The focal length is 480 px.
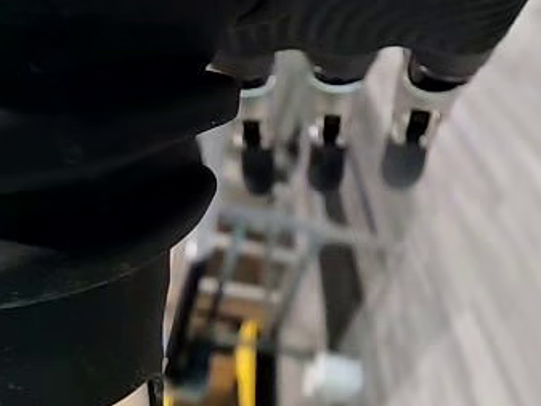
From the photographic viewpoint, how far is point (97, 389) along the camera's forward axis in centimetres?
6.2

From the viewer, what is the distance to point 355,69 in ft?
0.437

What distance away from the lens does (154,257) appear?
6.4cm

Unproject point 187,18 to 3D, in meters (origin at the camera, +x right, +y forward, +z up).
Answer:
(-0.010, 0.058, 0.021)

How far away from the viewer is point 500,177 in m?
1.155

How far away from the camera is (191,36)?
6.0 centimetres

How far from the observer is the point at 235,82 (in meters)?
0.071

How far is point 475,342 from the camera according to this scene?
3.616 ft

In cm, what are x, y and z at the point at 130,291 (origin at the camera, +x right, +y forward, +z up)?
(-1.8, 6.3, -1.2)

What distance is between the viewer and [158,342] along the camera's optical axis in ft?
0.231

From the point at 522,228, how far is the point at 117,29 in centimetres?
113.9

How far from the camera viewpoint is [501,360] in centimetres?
101.3

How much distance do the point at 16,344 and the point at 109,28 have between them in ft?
0.122

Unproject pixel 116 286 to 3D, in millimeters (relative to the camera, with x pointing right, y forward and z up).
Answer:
(-19, 61, -11)

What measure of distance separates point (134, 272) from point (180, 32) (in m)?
0.030

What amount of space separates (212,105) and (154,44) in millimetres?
12
